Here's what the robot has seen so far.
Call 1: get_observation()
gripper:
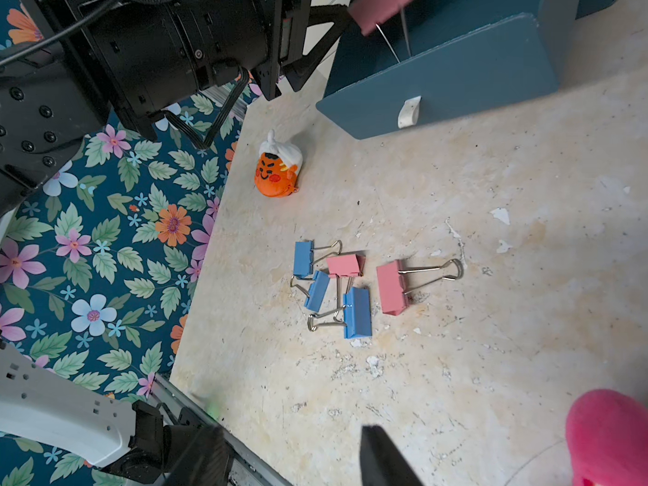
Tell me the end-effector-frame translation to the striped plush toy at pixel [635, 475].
Right 15.4 cm, then down 5.2 cm, then forward 2.2 cm.
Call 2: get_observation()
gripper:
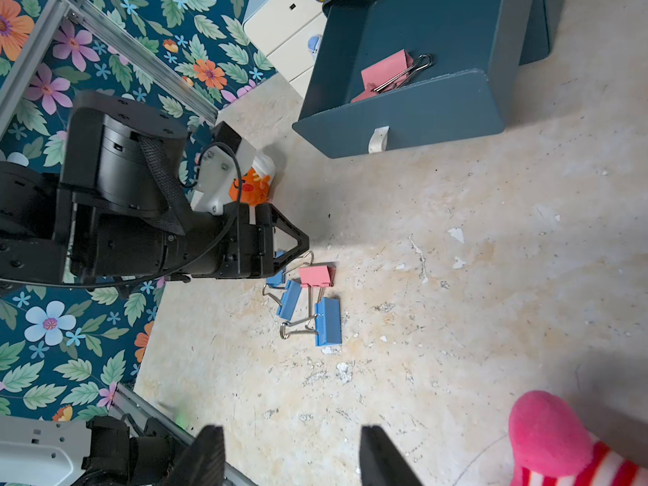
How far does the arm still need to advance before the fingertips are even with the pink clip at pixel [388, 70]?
30.7 cm.
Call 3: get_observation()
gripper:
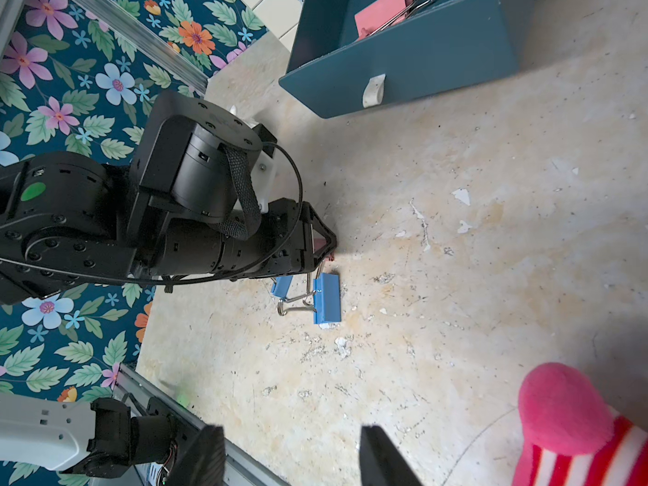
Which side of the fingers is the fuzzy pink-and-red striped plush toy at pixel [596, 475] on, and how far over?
Right 14.5 cm.
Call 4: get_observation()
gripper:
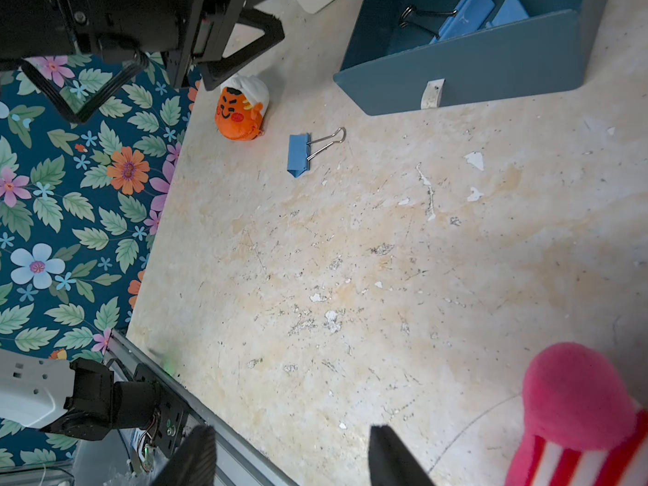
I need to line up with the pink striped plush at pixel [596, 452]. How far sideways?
Right 12.8 cm.
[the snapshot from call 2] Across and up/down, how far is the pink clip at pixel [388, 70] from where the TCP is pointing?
Right 10.2 cm, then up 11.4 cm.
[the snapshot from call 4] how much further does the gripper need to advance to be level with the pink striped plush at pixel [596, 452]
2.1 cm.
